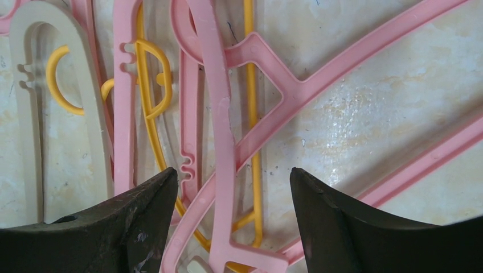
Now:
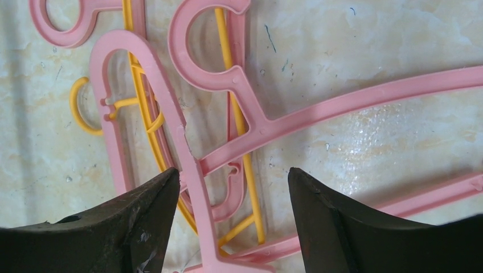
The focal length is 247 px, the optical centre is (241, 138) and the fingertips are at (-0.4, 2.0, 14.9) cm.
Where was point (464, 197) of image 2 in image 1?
[431, 170]
